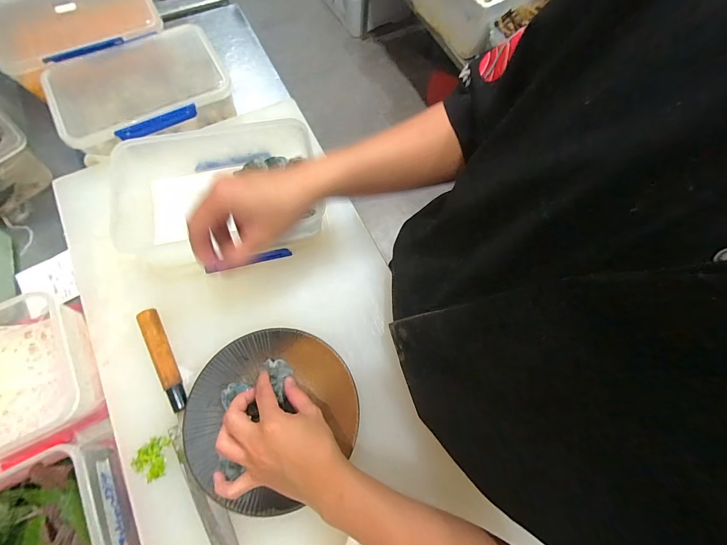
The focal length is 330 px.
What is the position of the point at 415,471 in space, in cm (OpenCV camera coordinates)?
(6.3, 24.4, 40.2)

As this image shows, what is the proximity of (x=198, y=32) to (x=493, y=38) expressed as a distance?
3.196ft

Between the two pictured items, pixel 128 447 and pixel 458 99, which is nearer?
pixel 458 99

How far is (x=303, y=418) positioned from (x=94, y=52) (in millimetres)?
639

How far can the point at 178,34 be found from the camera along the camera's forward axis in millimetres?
535

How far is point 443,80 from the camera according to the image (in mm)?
1712

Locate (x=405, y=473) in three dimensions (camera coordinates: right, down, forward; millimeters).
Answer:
(51, 243, 396)

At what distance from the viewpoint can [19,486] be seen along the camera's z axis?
35.6 centimetres

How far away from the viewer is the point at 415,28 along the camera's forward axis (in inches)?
72.67

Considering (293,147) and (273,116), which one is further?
(273,116)

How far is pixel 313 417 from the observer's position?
1.116ft

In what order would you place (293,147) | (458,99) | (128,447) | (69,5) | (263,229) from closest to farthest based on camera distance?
(263,229), (458,99), (128,447), (293,147), (69,5)

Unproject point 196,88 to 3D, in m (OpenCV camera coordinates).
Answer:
(-0.259, -0.284, 0.506)

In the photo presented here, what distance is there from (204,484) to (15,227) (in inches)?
19.25

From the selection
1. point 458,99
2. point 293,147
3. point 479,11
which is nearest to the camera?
point 458,99

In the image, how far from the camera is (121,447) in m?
0.39

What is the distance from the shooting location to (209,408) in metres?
0.39

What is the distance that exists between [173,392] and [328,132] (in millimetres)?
1482

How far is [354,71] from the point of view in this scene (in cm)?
177.9

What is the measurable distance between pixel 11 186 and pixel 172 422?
1.451 ft

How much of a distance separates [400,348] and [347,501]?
154mm

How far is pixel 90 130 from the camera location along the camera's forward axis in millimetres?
474

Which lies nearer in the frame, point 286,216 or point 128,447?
point 286,216
